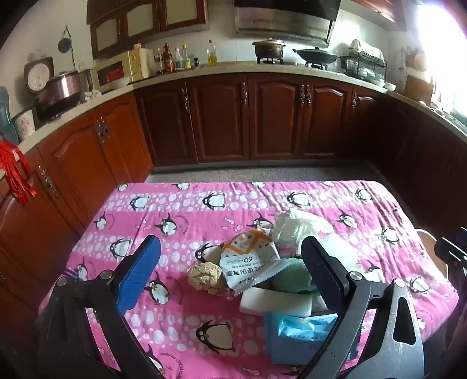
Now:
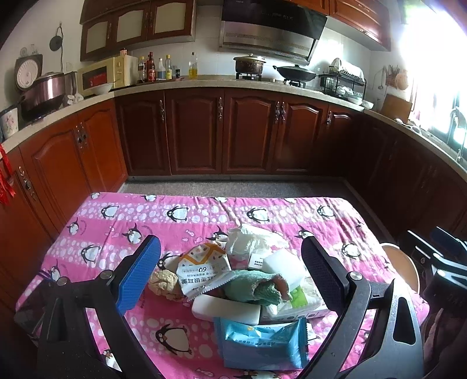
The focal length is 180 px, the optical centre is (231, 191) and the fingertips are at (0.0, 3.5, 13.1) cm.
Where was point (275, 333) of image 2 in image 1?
[328, 324]
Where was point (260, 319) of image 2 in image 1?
[311, 310]
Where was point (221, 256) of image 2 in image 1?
[267, 244]
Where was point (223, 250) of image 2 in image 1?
[269, 237]
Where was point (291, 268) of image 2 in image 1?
[344, 254]
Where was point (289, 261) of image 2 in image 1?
[341, 246]
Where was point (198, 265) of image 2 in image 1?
[243, 255]
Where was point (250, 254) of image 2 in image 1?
[297, 241]
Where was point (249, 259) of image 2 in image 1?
[296, 245]
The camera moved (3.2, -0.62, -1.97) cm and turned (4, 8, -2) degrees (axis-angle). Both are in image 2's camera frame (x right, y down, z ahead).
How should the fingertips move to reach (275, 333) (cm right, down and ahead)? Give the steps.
Match in image 1: (328, 324)
Lens distortion: too large to triangulate
Depth ≈ 16.0 cm
Right of the camera ≈ 5.3 cm
Down from the camera ≈ 17.0 cm
From the fingertips = (right, down, depth) - fingertips = (5.3, 17.0, 16.0) - (0.0, 3.5, 13.1) = (5.3, 13.5, 2.9) cm
Is that point where the fingertips would close? no
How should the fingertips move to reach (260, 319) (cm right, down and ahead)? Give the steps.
Match in image 1: (311, 310)
Lens distortion: too large to triangulate
Depth ≈ 19.6 cm
Right of the camera ≈ 3.9 cm
Down from the camera ≈ 17.4 cm
From the fingertips = (right, down, depth) - fingertips = (3.9, 17.4, 19.6) - (0.0, 3.5, 13.1) = (3.9, 13.9, 6.5) cm
Is that point where the fingertips would close? no
